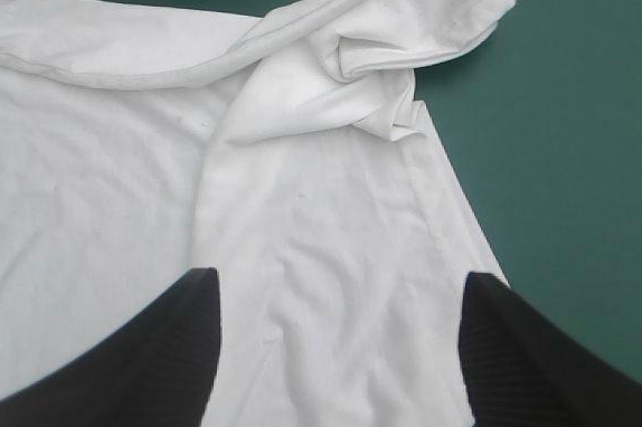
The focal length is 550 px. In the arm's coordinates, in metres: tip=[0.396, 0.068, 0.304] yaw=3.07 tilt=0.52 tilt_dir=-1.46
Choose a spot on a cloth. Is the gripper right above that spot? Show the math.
Cloth: pixel (158, 142)
Spot straight below the gripper: (370, 271)
Gap right in the picture ≈ -0.138 m
Gap up in the picture ≈ 0.079 m
Picture right, in the arm's axes = (cos(yaw), sin(yaw)) = (cos(3.07), sin(3.07)) = (-0.997, 0.072)
Picture up, in the arm's axes = (-sin(yaw), cos(yaw)) = (-0.072, -0.997)
Move = gap right × picture right + gap up × picture up = -0.138 × (-0.997, 0.072) + 0.079 × (-0.072, -0.997) = (0.132, -0.089) m
Goal = tip + move = (0.396, 0.068) + (0.132, -0.089) = (0.528, -0.021) m
Distance to move = √(0.132² + (-0.089)²) = 0.159 m
Lined up (within 0.02 m)? 0.159 ≥ 0.02, so no
